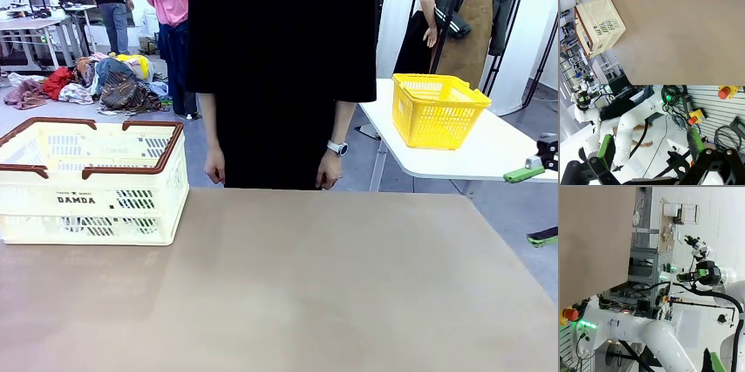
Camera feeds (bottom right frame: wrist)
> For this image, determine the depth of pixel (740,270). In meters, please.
3.89 metres.
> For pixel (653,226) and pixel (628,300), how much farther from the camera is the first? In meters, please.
1.54 metres.
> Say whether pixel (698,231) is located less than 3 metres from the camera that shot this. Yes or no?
No.
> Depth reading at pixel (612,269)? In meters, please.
0.92 metres.
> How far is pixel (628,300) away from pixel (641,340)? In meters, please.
1.85 metres.
